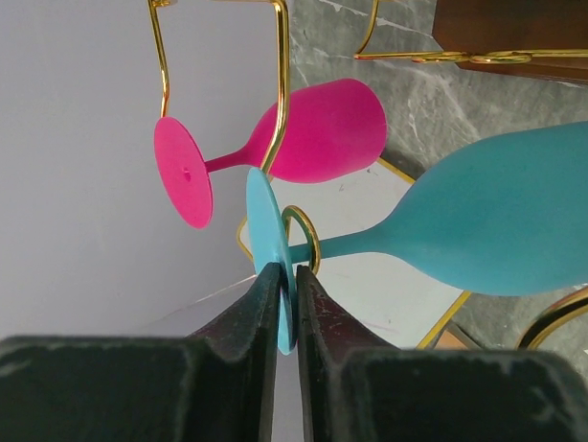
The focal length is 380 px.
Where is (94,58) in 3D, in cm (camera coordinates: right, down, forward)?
(-22.4, -18.1, 41.5)

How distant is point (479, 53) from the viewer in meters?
0.32

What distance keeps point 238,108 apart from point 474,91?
0.34 m

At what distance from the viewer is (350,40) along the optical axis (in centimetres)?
44.7

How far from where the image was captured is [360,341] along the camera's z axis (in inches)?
3.19

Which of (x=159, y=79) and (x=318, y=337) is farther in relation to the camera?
(x=159, y=79)

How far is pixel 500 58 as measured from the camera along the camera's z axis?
301mm

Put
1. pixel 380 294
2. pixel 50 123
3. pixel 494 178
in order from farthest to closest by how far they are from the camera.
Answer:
pixel 50 123, pixel 380 294, pixel 494 178

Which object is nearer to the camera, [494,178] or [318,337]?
[318,337]

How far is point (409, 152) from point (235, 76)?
10.59 inches

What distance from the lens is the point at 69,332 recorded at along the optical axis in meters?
0.60

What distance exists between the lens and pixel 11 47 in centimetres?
36.8

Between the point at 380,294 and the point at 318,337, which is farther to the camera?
the point at 380,294

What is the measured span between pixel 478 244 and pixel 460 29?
0.26 m

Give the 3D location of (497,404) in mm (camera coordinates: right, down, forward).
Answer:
(18, 16, 32)

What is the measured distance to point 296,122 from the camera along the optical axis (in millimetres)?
277

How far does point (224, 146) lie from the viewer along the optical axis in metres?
0.59

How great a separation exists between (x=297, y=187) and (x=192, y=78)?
0.658 ft

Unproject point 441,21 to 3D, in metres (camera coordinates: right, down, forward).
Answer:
(0.135, -0.183, 0.343)

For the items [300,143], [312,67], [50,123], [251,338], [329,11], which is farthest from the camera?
[312,67]

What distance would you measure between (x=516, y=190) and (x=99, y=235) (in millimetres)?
543

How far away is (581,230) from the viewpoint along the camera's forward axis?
0.14 meters

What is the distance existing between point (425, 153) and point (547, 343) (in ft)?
0.72
